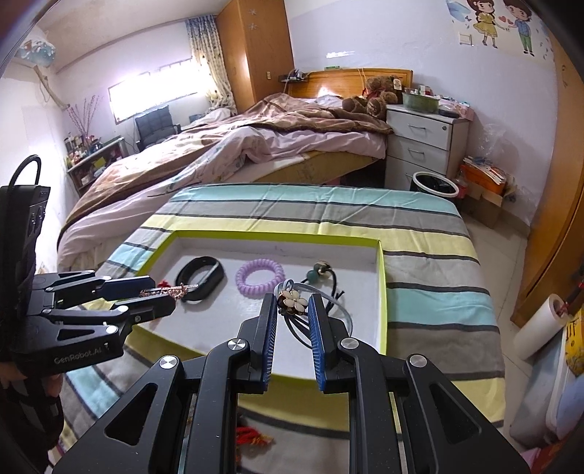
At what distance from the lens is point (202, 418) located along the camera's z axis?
0.042m

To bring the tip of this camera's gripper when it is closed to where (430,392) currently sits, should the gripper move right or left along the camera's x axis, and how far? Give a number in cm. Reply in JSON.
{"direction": "right", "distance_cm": 4.1}

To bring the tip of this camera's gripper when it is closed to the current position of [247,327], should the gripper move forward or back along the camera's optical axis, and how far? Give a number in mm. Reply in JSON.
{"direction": "back", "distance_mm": 39}

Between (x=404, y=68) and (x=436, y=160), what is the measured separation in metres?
0.856

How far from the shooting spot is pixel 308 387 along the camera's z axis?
5.97 inches

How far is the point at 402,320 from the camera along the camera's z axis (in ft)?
0.602

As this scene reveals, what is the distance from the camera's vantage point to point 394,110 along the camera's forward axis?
3.103 feet

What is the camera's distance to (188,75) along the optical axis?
79.58 inches

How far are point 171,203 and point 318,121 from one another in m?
0.921

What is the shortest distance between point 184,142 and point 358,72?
142.7 centimetres

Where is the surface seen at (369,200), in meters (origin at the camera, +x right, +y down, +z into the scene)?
(0.128, -0.072, 0.345)

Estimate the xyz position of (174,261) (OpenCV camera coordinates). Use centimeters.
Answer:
(-16.6, 2.4, 29.3)

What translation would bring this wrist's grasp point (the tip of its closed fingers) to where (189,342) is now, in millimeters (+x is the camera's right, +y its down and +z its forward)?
(-101, 61, 63)

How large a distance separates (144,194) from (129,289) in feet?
2.045

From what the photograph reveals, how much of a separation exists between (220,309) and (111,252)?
2.178ft

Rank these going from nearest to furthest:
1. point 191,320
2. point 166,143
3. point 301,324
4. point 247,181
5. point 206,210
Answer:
point 301,324 < point 191,320 < point 206,210 < point 247,181 < point 166,143

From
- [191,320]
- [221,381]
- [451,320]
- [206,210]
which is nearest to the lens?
[221,381]

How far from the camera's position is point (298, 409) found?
0.458 ft

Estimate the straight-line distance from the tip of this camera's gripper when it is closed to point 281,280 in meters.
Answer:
0.106

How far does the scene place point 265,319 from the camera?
9.4 cm

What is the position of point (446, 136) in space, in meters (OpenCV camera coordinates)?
(0.745, -0.517, 0.786)

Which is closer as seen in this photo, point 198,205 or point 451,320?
point 451,320

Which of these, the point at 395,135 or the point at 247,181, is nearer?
the point at 247,181

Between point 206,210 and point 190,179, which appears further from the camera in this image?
point 190,179

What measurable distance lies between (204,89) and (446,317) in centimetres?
318.9

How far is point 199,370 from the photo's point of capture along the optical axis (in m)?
0.065

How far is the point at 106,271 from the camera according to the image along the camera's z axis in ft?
0.949
